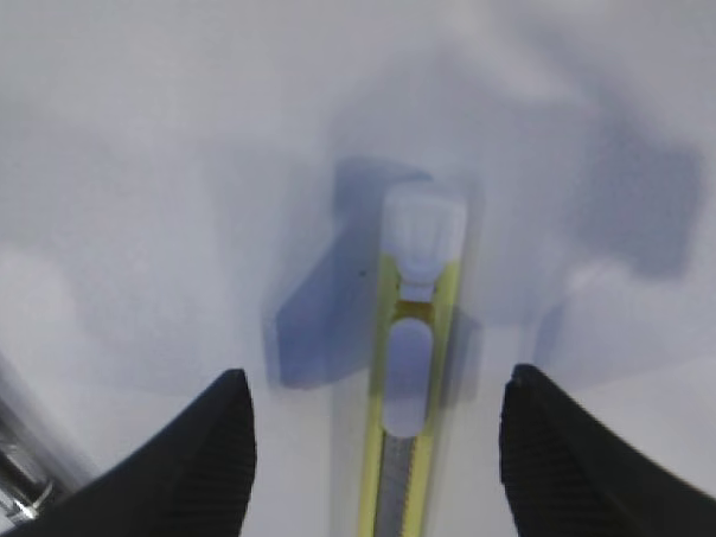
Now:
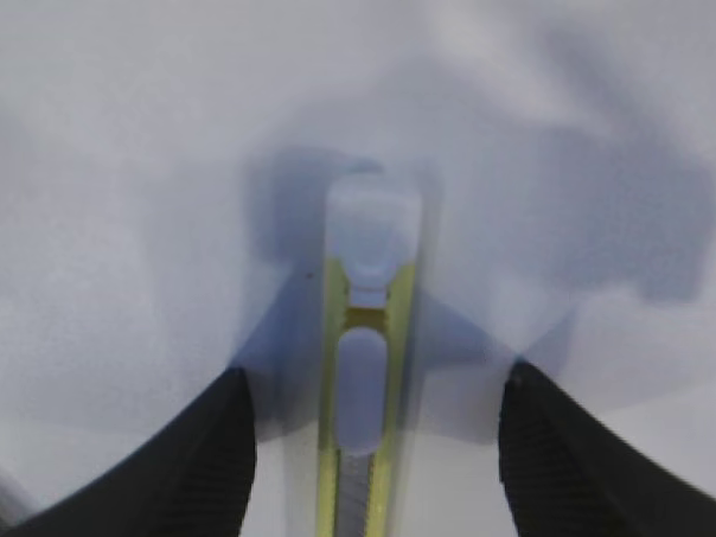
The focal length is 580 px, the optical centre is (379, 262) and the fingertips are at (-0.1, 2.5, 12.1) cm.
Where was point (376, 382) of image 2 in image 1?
[421, 368]
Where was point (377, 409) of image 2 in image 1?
[421, 396]
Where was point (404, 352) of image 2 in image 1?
[448, 340]
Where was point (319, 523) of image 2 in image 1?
[363, 505]
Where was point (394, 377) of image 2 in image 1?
[437, 365]
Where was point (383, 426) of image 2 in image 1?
[426, 411]
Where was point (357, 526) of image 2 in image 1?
[397, 510]
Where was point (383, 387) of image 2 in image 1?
[428, 373]
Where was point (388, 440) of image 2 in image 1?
[430, 423]
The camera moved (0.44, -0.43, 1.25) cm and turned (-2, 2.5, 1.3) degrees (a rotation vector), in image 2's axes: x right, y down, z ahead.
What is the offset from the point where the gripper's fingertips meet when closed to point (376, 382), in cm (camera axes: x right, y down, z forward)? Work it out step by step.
Same point in image 1: (421, 368)
Lens distortion: small
Corrected for the turn = (421, 368) rotated by (2, -2.5, -1.3) degrees = (398, 346)
Parallax in y = 346 - 382 = -36 px
Pixels from centre = 346 - 262 = 84 px
Depth = (focal length * move down - pixels from centre * move ahead) / parallax = (580 * (-0.43) - 84 * 1.25) / (-36) = (-249.4 - 105) / (-36) = -354.4 / (-36) = 9.8 cm
Right of the camera = (x - centre x) * depth / focal length = (376 - 379) * 9.8 / 580 = -0.1 cm
Down from the camera = (y - centre y) * depth / focal length = (382 - 262) * 9.8 / 580 = 2.0 cm
Offset = (right, down, depth) - fingertips = (-0.1, 2.0, 9.8) - (-0.1, 2.5, 12.1) = (0.0, -0.5, -2.3) cm
Would the fingertips close on that exact spot? maybe
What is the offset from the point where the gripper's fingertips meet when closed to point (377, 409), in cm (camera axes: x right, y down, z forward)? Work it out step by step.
Same point in image 1: (421, 396)
Lens distortion: small
Corrected for the turn = (421, 396) rotated by (2, -2.5, -1.3) degrees = (398, 374)
Parallax in y = 374 - 409 = -35 px
Pixels from centre = 374 - 262 = 112 px
Depth = (focal length * move down - pixels from centre * move ahead) / parallax = (580 * (-0.43) - 112 * 1.25) / (-35) = (-249.4 - 140) / (-35) = -389.4 / (-35) = 11.1 cm
Right of the camera = (x - centre x) * depth / focal length = (377 - 379) * 11.1 / 580 = 0.0 cm
Down from the camera = (y - centre y) * depth / focal length = (409 - 262) * 11.1 / 580 = 2.8 cm
Offset = (right, down, depth) - fingertips = (0.0, 2.8, 11.1) - (-0.1, 2.5, 12.1) = (0.1, 0.3, -1.0) cm
Would the fingertips close on that exact spot? yes
